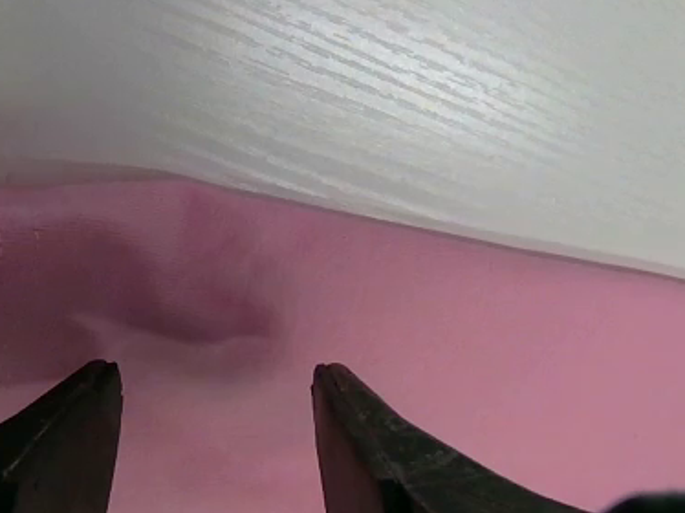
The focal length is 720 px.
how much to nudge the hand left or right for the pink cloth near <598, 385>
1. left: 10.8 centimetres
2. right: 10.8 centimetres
2
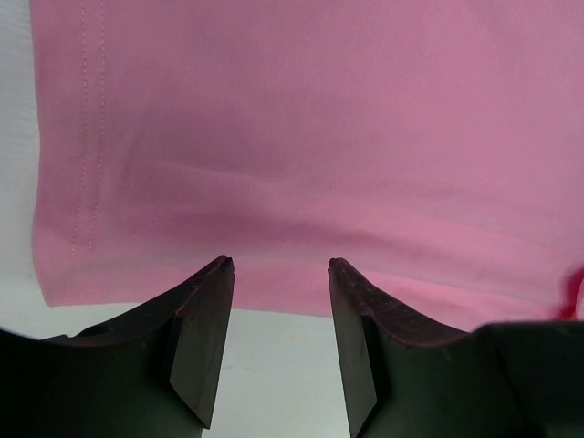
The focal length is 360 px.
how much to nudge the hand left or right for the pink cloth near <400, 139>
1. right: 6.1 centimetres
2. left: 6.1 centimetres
1
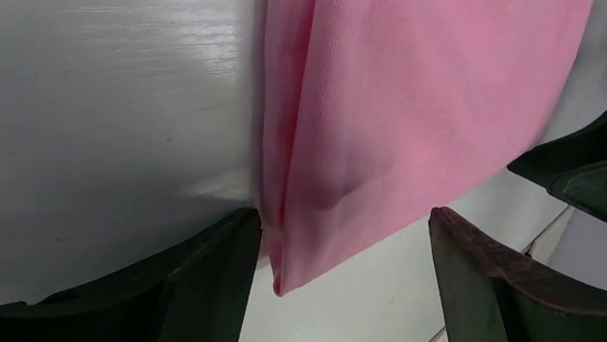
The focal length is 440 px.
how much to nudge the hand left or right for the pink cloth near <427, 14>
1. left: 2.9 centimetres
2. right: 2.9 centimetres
2
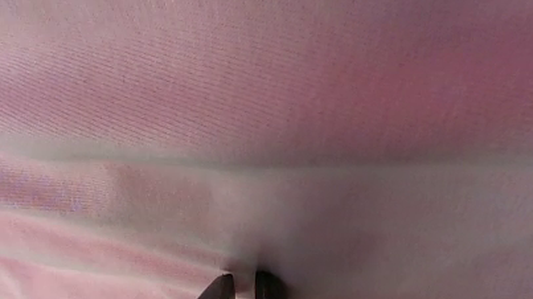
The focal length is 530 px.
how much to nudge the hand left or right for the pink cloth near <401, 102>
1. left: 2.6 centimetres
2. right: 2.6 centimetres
2
